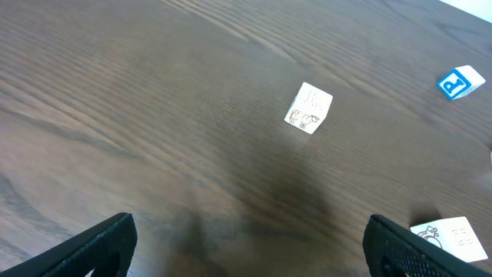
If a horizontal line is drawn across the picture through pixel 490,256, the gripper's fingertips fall above it.
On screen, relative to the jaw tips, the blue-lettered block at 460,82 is higher.
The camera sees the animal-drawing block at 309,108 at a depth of 8.5 inches.
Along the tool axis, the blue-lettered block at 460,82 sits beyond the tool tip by 9.1 inches.
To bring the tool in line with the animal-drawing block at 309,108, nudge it right.
